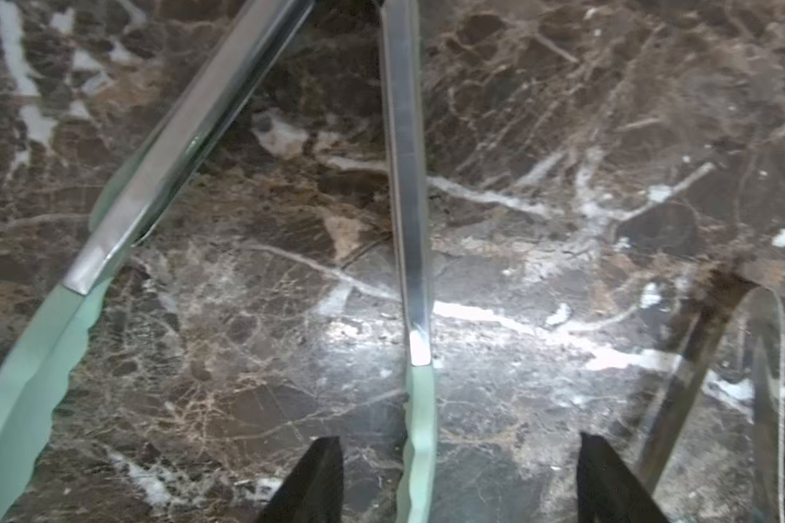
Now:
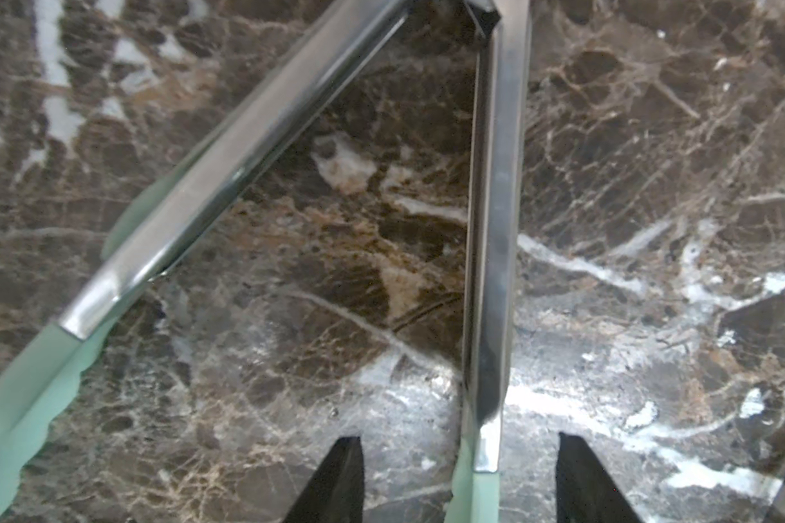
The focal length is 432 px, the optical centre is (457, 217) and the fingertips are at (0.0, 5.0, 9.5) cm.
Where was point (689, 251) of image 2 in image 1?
[582, 175]
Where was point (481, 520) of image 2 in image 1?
[422, 400]
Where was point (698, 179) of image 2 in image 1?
[582, 114]
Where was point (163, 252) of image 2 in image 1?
[135, 224]
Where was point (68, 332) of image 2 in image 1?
[70, 289]
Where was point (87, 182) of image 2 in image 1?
[67, 174]
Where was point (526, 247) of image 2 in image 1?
[443, 187]
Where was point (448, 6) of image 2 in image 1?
out of view
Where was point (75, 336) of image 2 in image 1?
[77, 292]
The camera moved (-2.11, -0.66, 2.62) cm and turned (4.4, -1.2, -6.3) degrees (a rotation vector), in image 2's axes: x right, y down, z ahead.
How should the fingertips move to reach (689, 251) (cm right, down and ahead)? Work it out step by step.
Same point in image 1: (582, 175)
Lens distortion: small
With the camera's turn undone = (582, 175) rotated by (-4.4, 1.2, 6.3) degrees = (593, 223)
Parallax in x = 593 − 689 = -96 px
Pixels from centre = 593 − 457 = 136 px
Depth = (focal length × move right − pixels from centre × move ahead) / parallax = (432 × (-2.11) − 136 × 2.62) / (-96) = (-911.52 − 356.32) / (-96) = -1267.84 / (-96) = 13.2 cm
Right of the camera = (x − centre x) × depth / focal length = (689 − 457) × 13.2 / 432 = 7.1 cm
Down from the camera = (y − centre y) × depth / focal length = (251 − 217) × 13.2 / 432 = 1.0 cm
Offset = (right, down, depth) − fingertips = (7.1, 1.0, 13.2) − (0.0, 5.0, 9.5) = (7.1, -4.0, 3.7) cm
Would the fingertips close on that exact spot? no
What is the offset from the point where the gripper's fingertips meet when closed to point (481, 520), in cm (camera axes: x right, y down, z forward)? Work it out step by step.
Same point in image 1: (422, 400)
Lens distortion: small
With the camera's turn undone = (422, 400) rotated by (-4.4, 1.2, 6.3) degrees = (408, 435)
Parallax in y = 435 − 520 = -85 px
Pixels from centre = 435 − 217 = 218 px
Depth = (focal length × move down − pixels from centre × move ahead) / parallax = (432 × (-0.66) − 218 × 2.62) / (-85) = (-285.12 − 571.16) / (-85) = -856.28 / (-85) = 10.1 cm
Right of the camera ≈ 0.6 cm
Down from the camera ≈ 6.6 cm
Offset = (right, down, depth) − fingertips = (0.6, 6.6, 10.1) − (0.0, 5.0, 9.5) = (0.6, 1.6, 0.6) cm
Would the fingertips close on that exact spot? maybe
